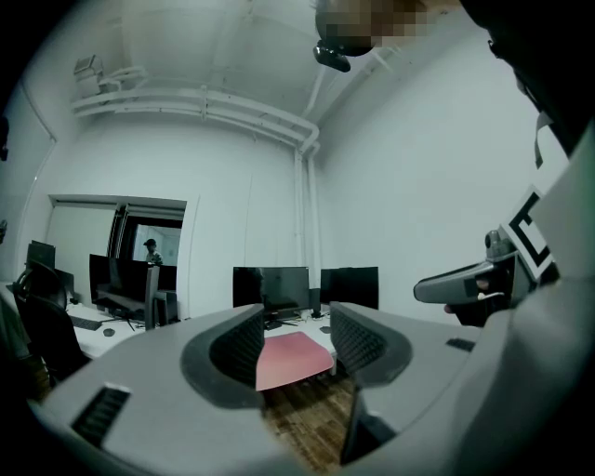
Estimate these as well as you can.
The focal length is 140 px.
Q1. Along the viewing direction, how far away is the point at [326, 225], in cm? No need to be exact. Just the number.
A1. 171

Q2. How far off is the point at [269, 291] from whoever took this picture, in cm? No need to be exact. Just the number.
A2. 103

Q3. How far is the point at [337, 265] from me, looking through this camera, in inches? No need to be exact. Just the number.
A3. 60

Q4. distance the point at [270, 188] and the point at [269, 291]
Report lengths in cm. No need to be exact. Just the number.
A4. 107

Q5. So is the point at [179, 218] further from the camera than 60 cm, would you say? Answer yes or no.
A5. Yes.

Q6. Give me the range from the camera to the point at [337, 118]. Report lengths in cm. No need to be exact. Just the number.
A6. 174

